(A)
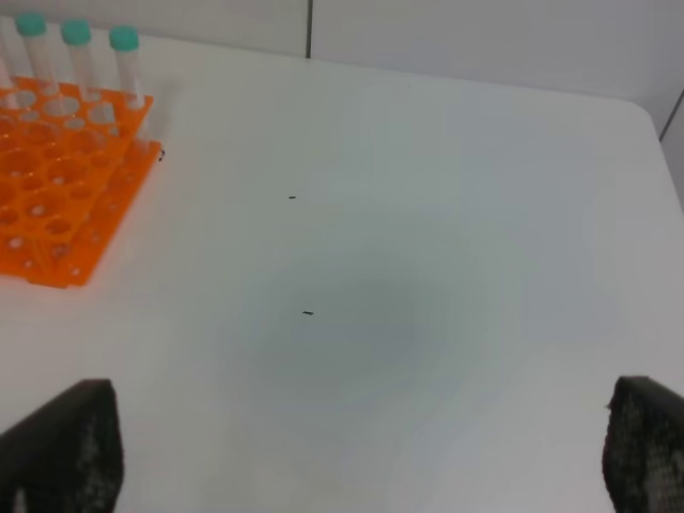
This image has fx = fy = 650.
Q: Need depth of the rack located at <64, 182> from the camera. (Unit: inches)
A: 19.1
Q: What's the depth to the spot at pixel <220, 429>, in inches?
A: 16.1
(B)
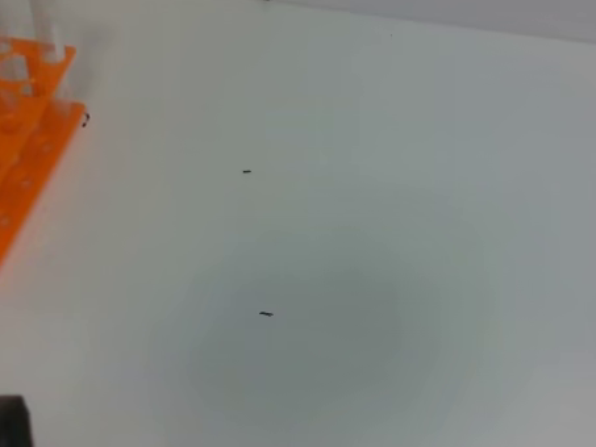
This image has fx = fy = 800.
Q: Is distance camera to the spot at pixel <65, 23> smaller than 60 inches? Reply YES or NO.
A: YES.
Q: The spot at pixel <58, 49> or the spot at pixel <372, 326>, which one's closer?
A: spot at pixel <372, 326>
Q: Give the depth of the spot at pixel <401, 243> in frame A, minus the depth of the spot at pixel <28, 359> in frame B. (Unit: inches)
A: 3.6
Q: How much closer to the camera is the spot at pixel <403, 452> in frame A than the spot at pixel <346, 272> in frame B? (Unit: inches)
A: 3.7
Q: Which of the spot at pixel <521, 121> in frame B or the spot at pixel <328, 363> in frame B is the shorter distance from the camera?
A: spot at pixel <328, 363> in frame B
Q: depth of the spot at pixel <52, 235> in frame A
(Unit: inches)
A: 17.4
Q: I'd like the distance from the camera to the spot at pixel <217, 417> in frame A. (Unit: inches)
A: 16.4
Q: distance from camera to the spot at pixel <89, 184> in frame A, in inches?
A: 18.7
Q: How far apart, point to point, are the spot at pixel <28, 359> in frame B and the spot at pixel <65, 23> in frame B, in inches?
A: 13.1
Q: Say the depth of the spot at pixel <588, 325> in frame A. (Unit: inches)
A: 19.4
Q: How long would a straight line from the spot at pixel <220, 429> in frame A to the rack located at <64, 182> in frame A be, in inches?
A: 8.7
